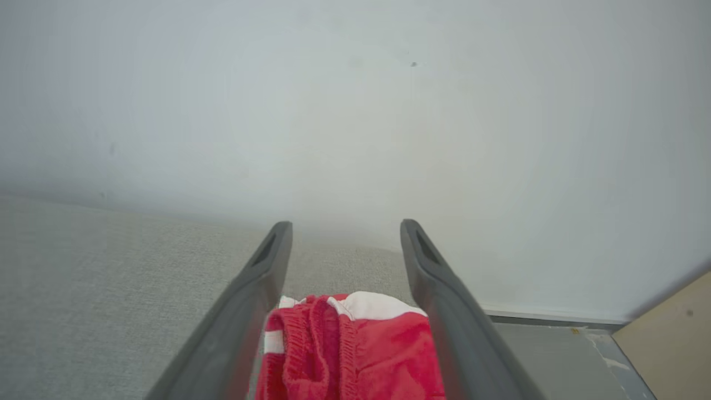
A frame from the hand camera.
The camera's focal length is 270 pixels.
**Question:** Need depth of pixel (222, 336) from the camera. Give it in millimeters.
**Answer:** I'd estimate 63 millimeters.

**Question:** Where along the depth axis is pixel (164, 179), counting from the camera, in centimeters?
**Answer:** About 38.8 centimeters.

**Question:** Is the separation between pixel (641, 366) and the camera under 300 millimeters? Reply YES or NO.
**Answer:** NO

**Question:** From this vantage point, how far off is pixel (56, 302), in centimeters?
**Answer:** Its depth is about 20.8 centimeters.

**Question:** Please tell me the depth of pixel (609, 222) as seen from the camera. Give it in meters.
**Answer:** Roughly 0.480 meters from the viewpoint.

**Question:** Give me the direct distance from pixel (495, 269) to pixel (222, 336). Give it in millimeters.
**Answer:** The distance is about 569 millimeters.

